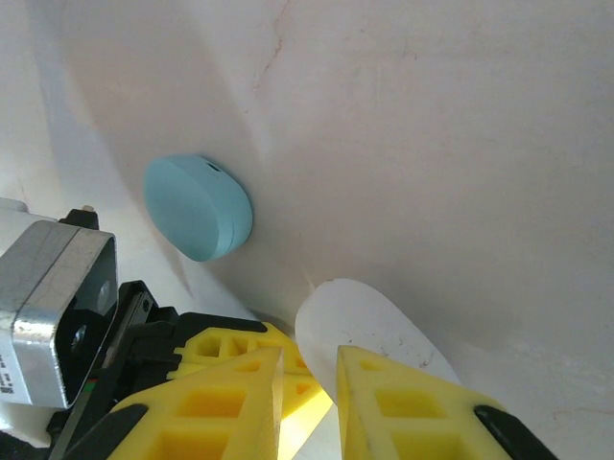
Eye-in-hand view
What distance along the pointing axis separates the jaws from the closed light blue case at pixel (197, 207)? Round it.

~8 centimetres

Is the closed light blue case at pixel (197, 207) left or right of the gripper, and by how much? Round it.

Left 5 centimetres

